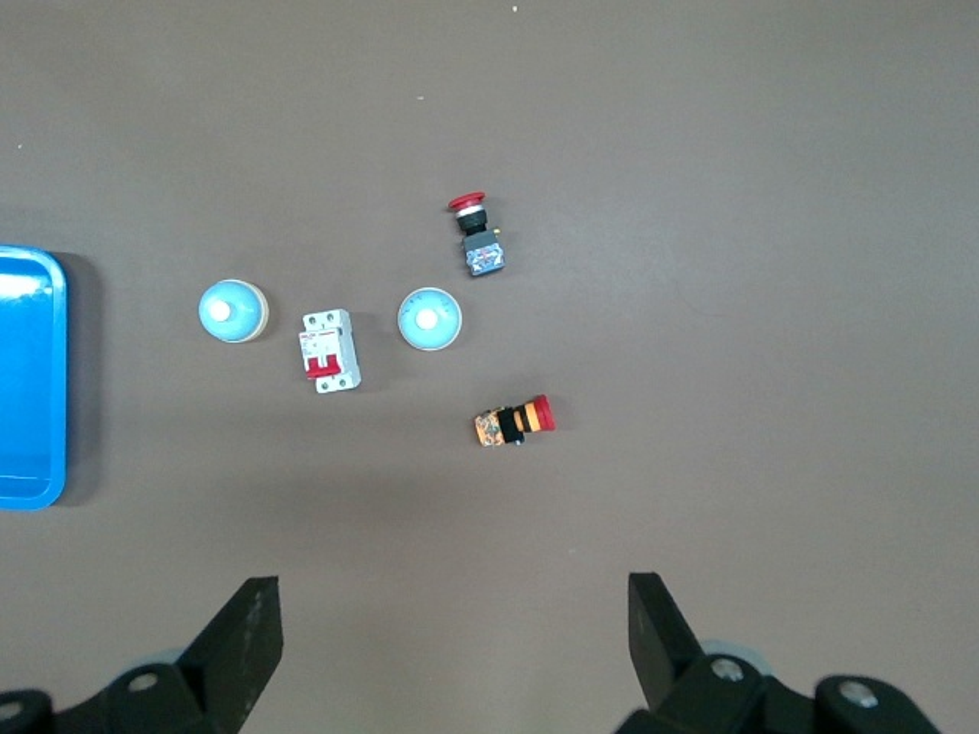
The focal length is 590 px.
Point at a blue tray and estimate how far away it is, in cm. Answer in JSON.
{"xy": [32, 276], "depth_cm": 59.7}
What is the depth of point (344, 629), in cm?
63.9
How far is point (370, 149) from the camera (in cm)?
59.5
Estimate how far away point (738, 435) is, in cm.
62.5
